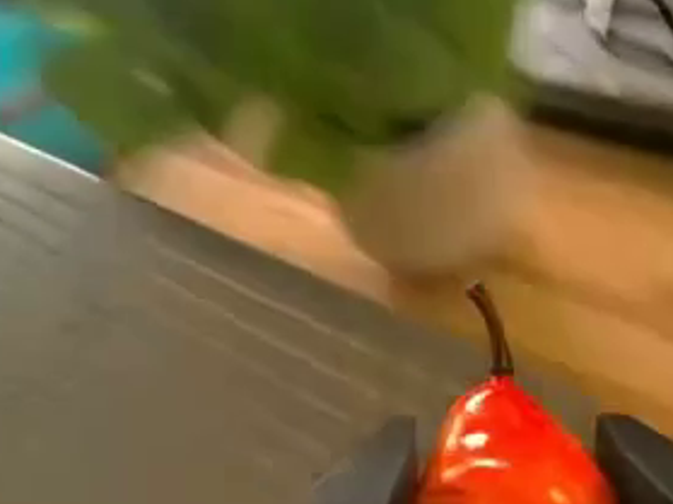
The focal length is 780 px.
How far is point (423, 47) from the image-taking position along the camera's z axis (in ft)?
0.727

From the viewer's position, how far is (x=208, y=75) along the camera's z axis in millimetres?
246

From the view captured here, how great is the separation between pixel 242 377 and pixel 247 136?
0.325ft

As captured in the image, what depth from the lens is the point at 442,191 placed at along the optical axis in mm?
318

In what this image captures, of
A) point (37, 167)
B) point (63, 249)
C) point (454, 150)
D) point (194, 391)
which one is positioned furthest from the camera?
point (454, 150)

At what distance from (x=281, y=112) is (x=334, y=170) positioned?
2.4cm

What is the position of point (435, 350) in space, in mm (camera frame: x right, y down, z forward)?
(22, 21, 166)

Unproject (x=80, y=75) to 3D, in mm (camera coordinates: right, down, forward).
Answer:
(-79, -55, 264)

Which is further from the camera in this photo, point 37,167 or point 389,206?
point 389,206

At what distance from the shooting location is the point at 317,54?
0.741 feet

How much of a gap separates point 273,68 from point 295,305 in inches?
3.30

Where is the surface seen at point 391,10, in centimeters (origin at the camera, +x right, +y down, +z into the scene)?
(1.6, -6.5, 21.6)

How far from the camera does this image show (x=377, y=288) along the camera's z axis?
14.63 inches

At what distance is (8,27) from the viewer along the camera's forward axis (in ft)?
1.956

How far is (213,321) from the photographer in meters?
0.197

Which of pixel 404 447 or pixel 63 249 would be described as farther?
pixel 63 249

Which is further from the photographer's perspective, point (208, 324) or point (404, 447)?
point (208, 324)

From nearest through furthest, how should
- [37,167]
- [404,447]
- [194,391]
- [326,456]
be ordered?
[404,447], [326,456], [194,391], [37,167]

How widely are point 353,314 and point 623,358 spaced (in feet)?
0.539

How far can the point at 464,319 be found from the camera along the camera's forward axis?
34.2 centimetres

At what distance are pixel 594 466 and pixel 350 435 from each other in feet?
0.240

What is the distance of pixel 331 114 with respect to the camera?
24.5 centimetres

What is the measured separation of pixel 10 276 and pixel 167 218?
0.049 metres
